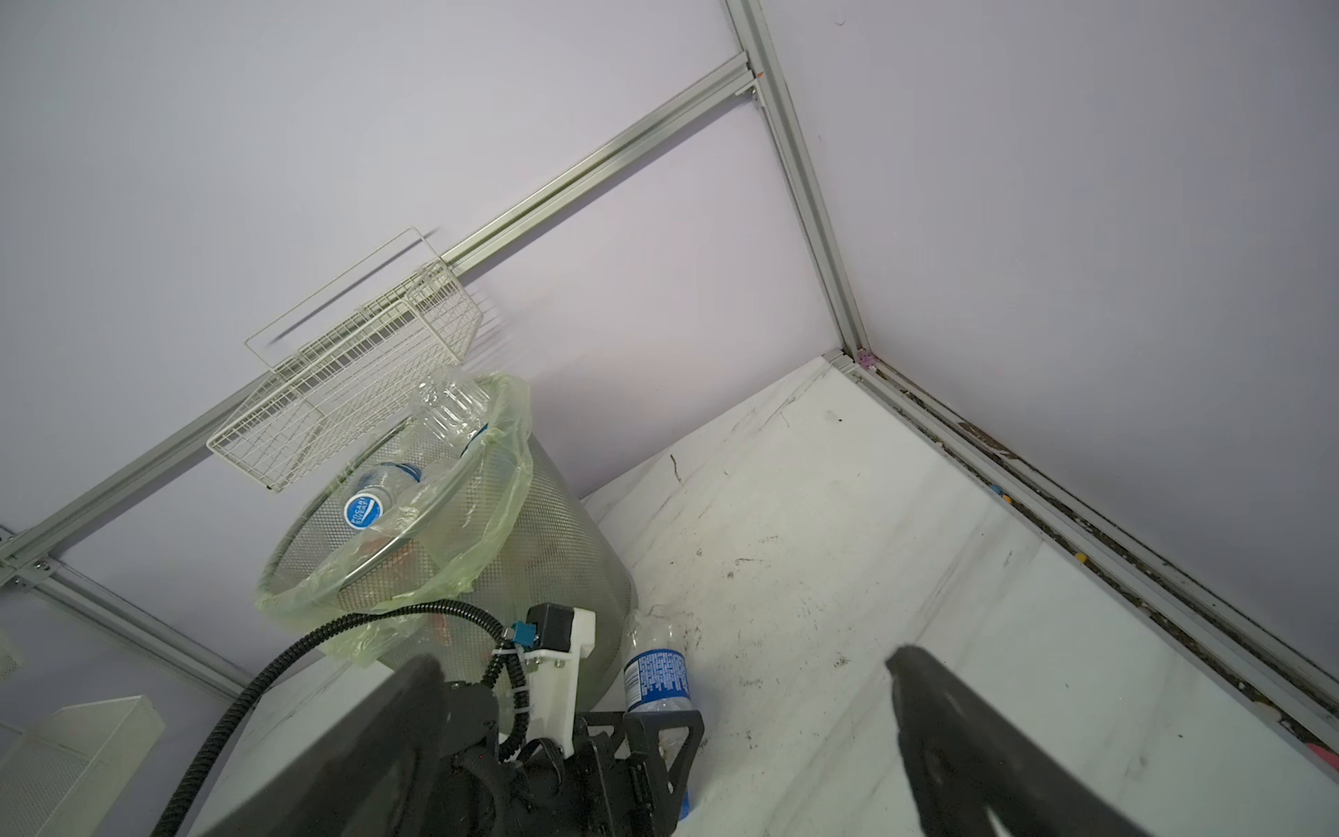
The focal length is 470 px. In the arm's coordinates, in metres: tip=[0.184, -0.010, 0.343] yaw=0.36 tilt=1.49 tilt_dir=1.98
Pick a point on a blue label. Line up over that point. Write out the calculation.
Blue label: at (657, 669)
Where the gripper would land: below the picture
Error right in the picture ≈ -0.165 m
Error up in the picture ≈ 0.189 m
Picture right, in the arm's axes = (cos(yaw), sin(yaw)) = (cos(0.36), sin(0.36)) = (0.936, 0.352)
Picture up, in the arm's axes = (-sin(yaw), cos(yaw)) = (-0.352, 0.936)
Move = error right · picture right + error up · picture up = -0.165 · (0.936, 0.352) + 0.189 · (-0.352, 0.936) = (-0.221, 0.119) m
New position = tip + move = (0.184, -0.010) + (-0.221, 0.119) = (-0.037, 0.109) m
Length of the move = √((-0.221)² + 0.119²) = 0.251 m
Lined up already (within 0.02 m)? 0.251 ≥ 0.02, so no
